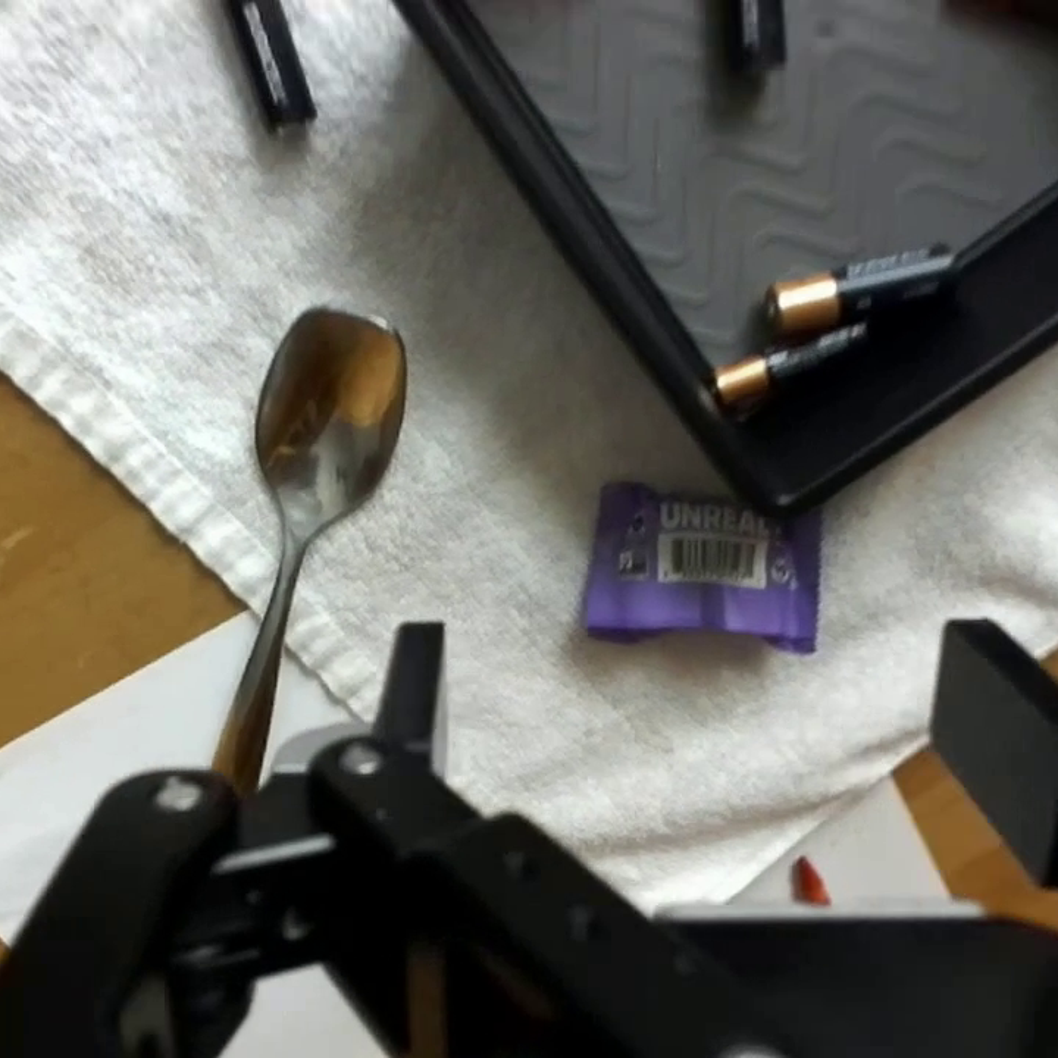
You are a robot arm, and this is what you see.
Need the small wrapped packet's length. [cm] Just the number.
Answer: 6.9
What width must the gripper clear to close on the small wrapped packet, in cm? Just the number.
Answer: 4.0
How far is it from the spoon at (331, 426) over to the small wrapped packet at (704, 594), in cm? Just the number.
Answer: 11.9
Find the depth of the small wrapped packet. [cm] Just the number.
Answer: 31.7
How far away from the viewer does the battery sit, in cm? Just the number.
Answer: 26.3
